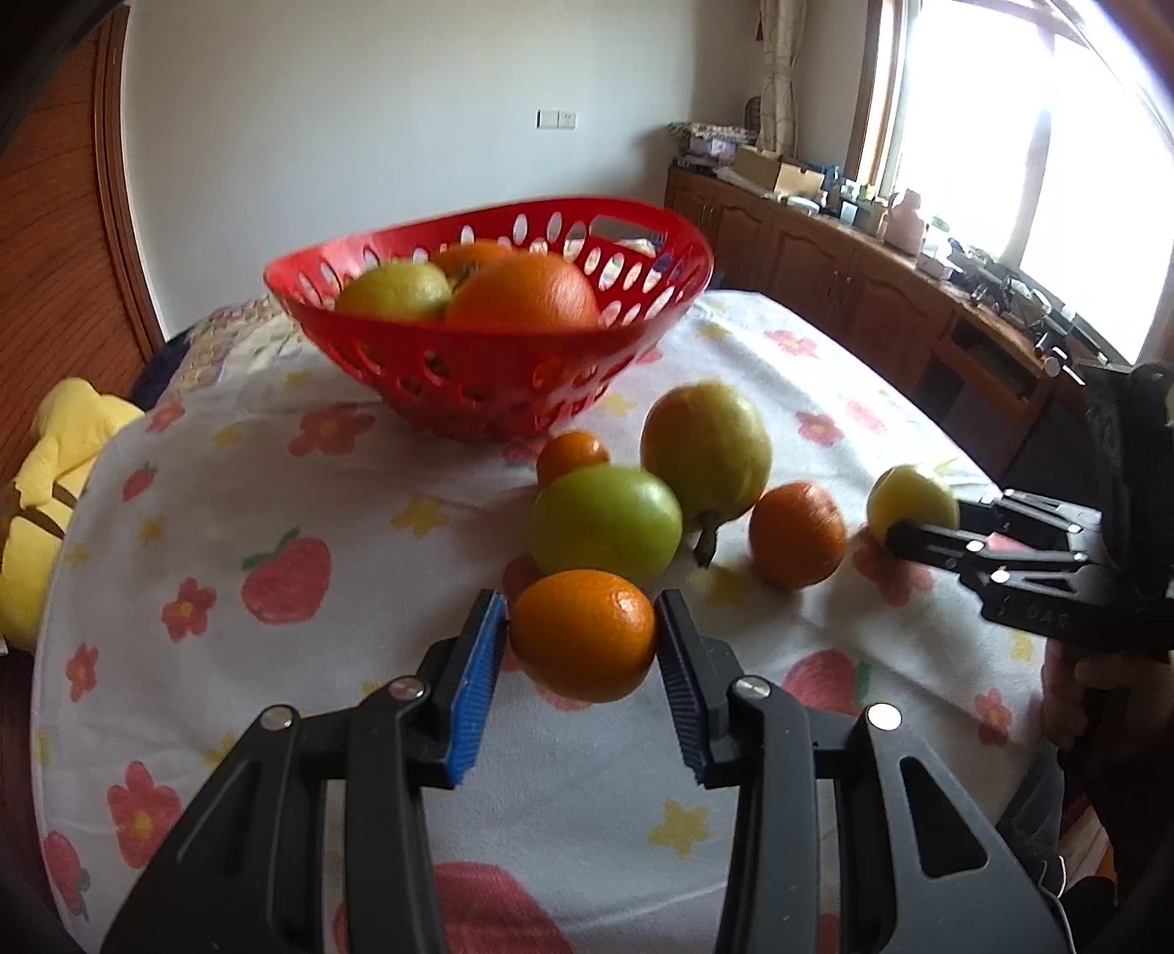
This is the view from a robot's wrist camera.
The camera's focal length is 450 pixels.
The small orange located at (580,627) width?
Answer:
About 3.5 cm
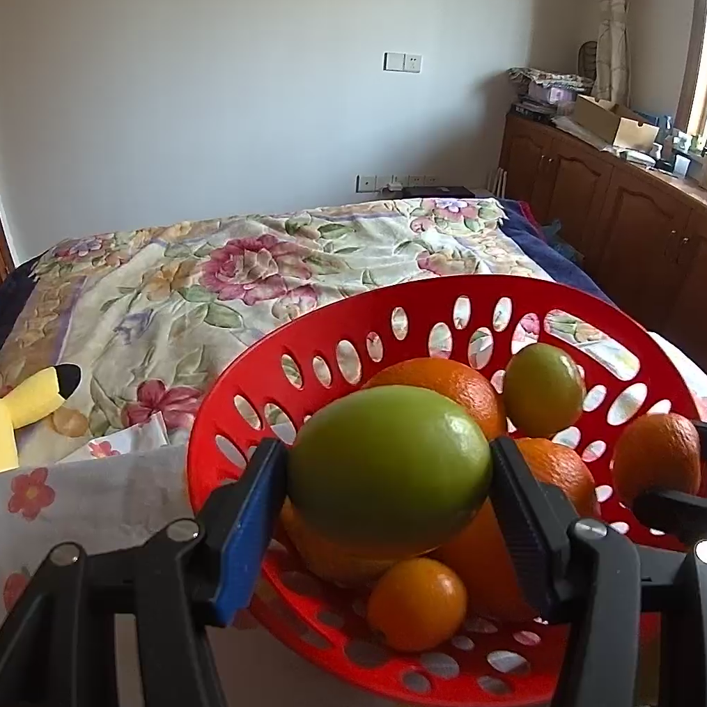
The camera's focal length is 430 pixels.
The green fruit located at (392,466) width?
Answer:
About 5.2 cm
